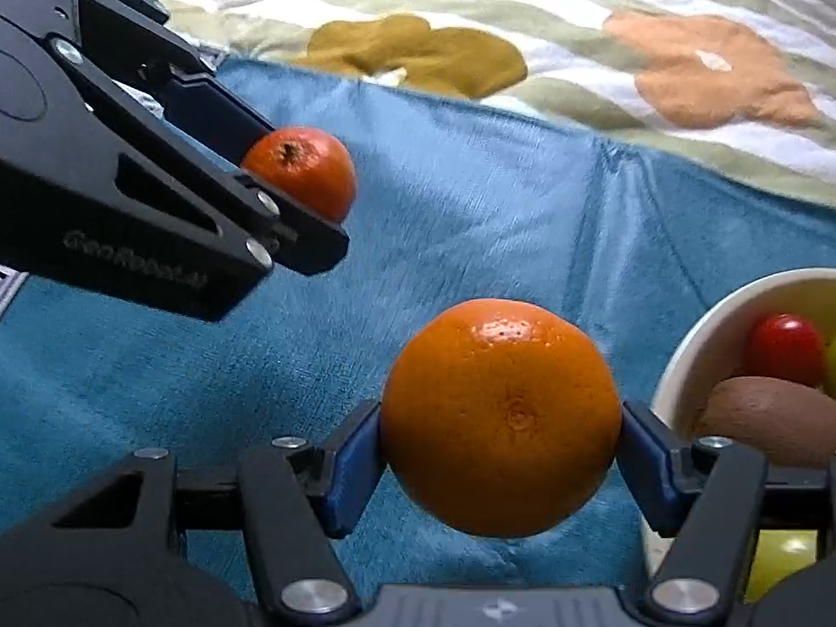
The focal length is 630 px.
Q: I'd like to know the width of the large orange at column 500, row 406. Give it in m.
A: 0.048 metres
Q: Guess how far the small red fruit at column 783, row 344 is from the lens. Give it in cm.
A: 20.9 centimetres
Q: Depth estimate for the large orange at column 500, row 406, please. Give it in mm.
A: 116 millimetres
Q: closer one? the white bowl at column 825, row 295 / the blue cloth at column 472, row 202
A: The white bowl
